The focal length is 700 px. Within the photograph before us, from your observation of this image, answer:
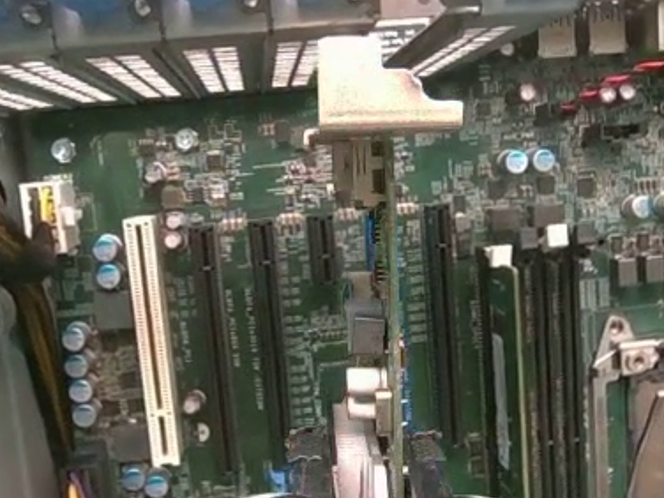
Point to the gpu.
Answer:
(366, 405)

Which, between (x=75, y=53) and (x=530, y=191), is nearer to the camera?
(x=75, y=53)

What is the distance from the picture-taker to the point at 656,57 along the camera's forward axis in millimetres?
233

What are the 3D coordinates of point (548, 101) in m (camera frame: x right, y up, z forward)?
(0.078, 0.053, 0.251)

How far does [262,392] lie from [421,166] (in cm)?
9.9

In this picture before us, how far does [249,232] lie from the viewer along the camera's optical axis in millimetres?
238

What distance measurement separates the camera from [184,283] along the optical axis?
0.244 meters

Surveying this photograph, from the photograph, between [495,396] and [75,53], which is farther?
[495,396]

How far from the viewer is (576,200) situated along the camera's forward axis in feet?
0.837

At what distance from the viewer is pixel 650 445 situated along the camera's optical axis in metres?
0.266

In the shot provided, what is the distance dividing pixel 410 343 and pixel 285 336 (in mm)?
46

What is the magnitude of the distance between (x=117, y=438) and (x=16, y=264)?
0.093m

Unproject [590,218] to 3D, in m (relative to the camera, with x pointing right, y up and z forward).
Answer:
(0.095, 0.011, 0.256)

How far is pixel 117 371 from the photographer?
24.5 cm

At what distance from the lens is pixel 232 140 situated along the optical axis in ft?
0.791

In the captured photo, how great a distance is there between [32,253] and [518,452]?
0.550 ft

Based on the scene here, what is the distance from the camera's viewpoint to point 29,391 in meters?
0.230
